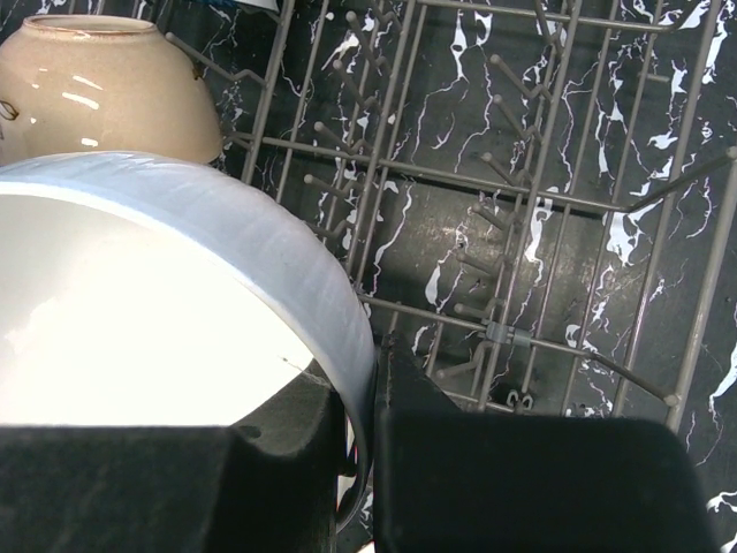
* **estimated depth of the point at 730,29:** 30.4 cm
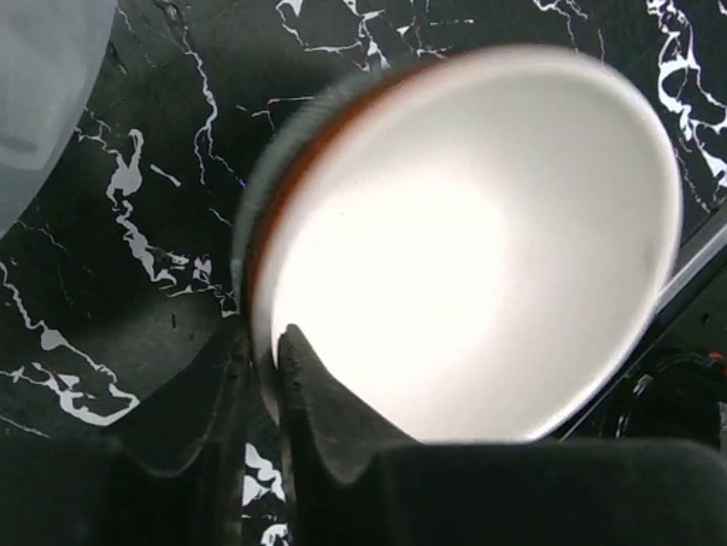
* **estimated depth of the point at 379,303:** 17.5 cm
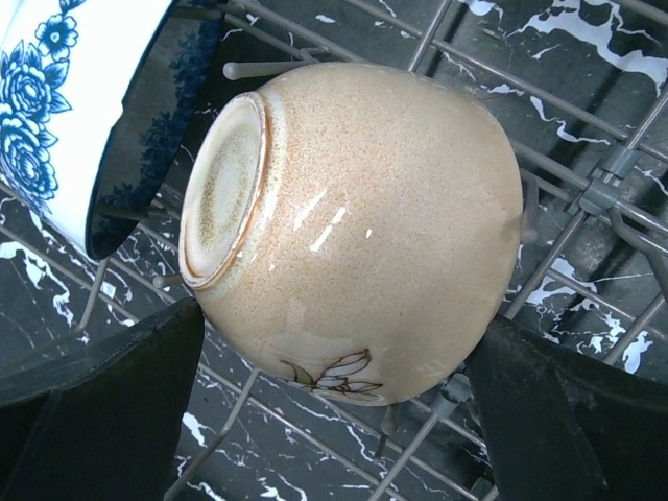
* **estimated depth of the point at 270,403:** 28.5 cm
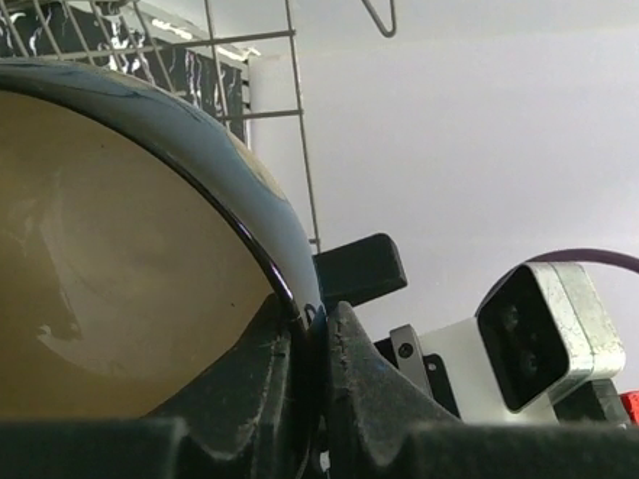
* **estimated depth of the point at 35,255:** 15.6 cm
